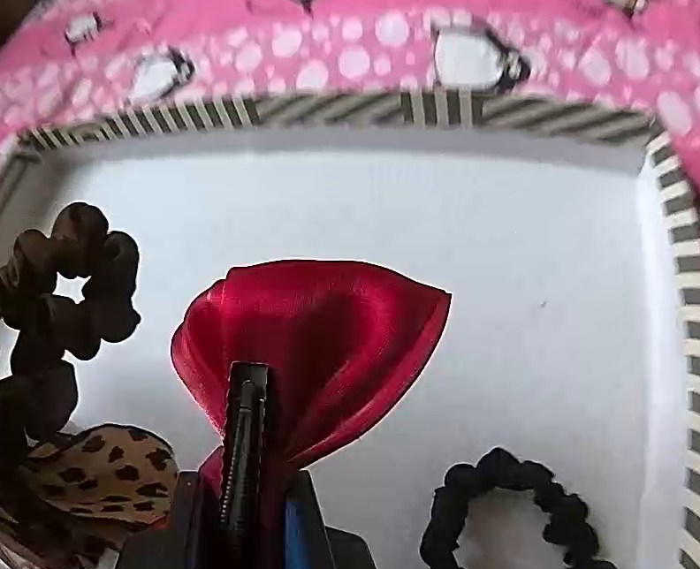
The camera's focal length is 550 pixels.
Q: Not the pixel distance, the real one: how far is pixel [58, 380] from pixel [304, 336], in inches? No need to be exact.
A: 3
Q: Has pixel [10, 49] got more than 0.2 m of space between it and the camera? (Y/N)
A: Y
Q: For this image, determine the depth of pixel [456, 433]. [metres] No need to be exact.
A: 0.18
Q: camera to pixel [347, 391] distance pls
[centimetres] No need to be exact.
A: 11
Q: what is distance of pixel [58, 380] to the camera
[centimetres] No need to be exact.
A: 15
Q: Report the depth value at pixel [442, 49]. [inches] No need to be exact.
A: 11
